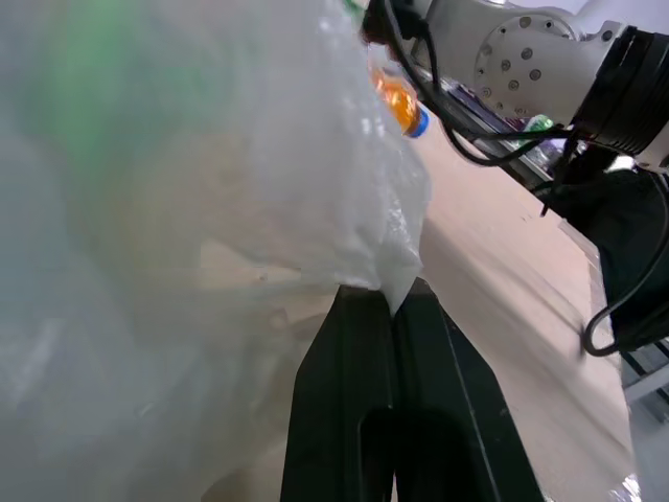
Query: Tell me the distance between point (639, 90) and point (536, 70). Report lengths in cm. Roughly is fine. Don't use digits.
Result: five centimetres
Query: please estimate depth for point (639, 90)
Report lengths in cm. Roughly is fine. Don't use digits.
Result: twenty centimetres
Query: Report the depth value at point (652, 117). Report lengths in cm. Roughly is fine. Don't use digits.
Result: twenty centimetres
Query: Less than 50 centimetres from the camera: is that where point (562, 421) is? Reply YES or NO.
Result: YES
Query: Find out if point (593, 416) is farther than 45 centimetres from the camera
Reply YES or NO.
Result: NO
